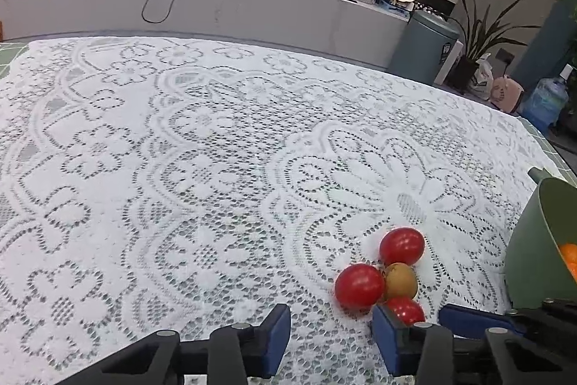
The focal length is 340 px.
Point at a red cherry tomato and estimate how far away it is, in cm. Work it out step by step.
Pixel: (403, 245)
Endpoints: (379, 247), (424, 245)
Apparent size = √((424 − 379)² + (247 − 245)²) = 45 px
Actual size ≈ 3.3 cm
Depth = focal length × actual size / apparent size = 340 × 3.3 / 45 = 24.9 cm
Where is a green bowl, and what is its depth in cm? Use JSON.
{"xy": [559, 214], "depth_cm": 30.9}
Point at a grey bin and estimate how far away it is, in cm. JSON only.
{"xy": [423, 47], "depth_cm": 142.8}
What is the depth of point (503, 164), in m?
0.453
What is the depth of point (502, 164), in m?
0.449
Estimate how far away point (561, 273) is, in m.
0.195
